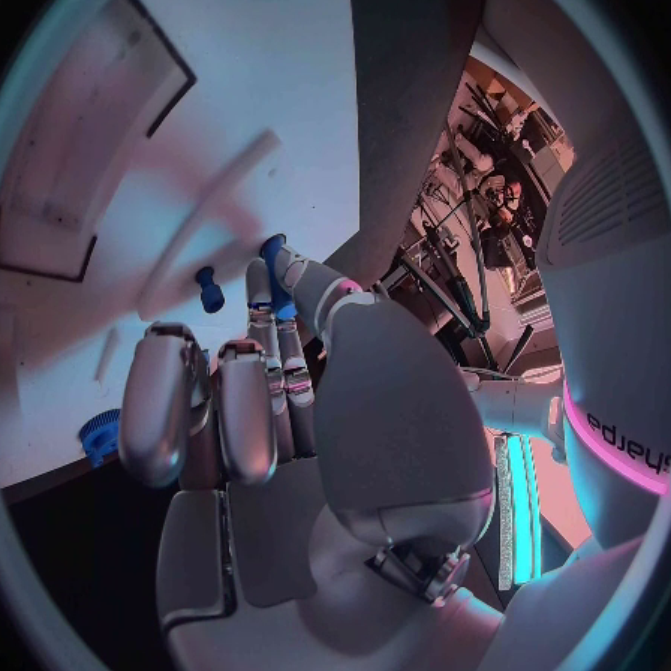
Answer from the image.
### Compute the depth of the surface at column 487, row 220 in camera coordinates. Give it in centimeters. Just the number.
225

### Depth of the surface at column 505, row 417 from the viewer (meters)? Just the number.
0.32

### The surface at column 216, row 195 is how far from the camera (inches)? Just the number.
3

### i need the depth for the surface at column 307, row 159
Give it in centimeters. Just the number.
10

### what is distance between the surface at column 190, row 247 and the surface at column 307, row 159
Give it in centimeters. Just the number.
8

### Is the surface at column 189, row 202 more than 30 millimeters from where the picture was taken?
yes

